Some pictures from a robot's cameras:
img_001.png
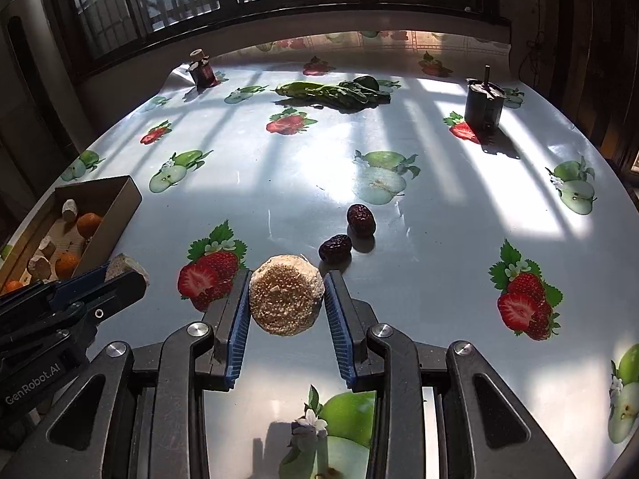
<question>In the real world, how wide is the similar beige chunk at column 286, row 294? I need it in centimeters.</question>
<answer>2.9 cm.</answer>
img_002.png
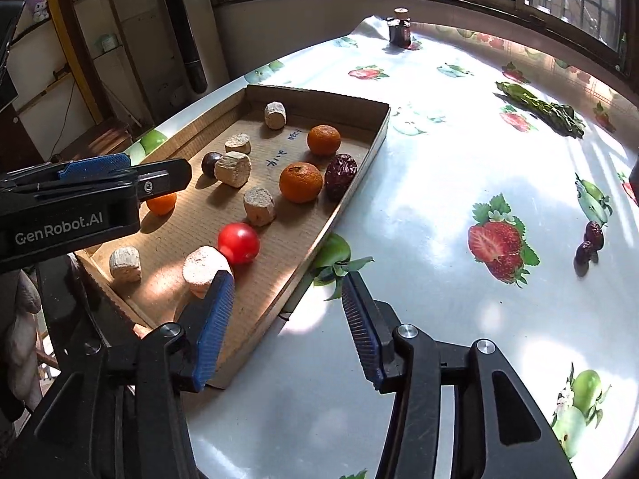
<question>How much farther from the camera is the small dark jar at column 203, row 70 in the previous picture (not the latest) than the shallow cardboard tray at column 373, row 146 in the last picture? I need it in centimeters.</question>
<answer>38.9 cm.</answer>
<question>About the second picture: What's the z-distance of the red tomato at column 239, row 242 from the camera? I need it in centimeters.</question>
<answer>18.4 cm.</answer>
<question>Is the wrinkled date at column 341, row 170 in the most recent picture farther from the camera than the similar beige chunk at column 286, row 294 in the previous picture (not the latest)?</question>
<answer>Yes.</answer>
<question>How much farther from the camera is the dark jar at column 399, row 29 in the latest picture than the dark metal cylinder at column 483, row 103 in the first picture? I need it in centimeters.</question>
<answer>23.8 cm.</answer>
